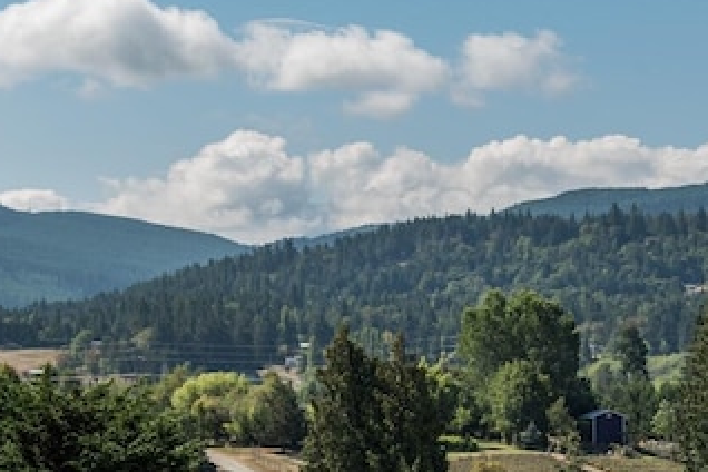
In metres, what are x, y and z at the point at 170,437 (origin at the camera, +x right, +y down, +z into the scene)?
(-4.25, 4.67, 37.81)

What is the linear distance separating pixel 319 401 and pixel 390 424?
389 centimetres

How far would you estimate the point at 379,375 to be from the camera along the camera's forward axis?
7649 cm

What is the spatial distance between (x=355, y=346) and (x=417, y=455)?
20.5 feet

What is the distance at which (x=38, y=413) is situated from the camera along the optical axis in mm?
37571

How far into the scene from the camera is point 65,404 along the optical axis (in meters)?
38.1

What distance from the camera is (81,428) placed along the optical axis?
124 feet

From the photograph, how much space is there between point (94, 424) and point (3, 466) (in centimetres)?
244

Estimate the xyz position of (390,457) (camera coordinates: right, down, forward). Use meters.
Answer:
(1.67, 10.09, 74.54)

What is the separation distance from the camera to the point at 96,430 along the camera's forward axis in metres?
37.9

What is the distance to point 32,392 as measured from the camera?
38163 mm

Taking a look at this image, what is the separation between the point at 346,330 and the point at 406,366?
11.4ft

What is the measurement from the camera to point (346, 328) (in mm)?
76605

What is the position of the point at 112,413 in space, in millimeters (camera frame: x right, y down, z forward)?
(-5612, 4114, 37913)

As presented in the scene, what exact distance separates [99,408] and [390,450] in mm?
37651

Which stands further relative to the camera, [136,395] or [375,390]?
[375,390]

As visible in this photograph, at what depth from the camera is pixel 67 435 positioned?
37580 mm

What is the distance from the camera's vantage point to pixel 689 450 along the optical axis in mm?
74911

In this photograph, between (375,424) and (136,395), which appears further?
(375,424)

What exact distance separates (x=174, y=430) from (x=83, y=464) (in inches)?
102
